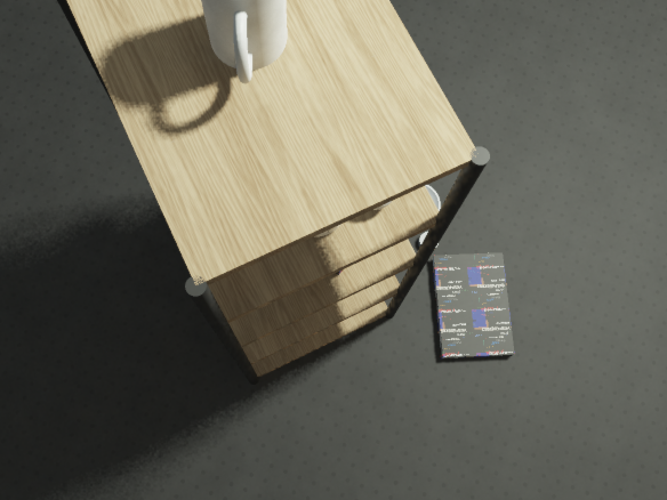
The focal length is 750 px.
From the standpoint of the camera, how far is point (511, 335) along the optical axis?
4.205ft

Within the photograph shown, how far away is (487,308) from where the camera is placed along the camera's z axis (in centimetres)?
129.3

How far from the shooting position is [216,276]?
0.59 m

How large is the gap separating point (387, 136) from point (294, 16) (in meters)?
0.14

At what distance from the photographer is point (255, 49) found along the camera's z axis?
61.5 cm

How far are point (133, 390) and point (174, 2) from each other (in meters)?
0.77

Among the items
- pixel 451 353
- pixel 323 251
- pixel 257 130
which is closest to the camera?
pixel 257 130

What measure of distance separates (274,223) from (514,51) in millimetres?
1008

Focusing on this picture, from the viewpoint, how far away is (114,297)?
129.7 centimetres

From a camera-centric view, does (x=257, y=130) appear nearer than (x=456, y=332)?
Yes

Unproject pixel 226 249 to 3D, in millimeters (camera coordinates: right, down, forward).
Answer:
(-86, 0, 600)

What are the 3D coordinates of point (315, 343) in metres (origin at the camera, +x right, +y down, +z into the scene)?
(-0.030, 0.158, 1.274)

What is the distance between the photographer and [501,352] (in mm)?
1273

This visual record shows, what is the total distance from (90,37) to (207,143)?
145 mm

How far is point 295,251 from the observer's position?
78.1 cm

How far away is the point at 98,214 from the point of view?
4.386 feet

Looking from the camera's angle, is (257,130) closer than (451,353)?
Yes
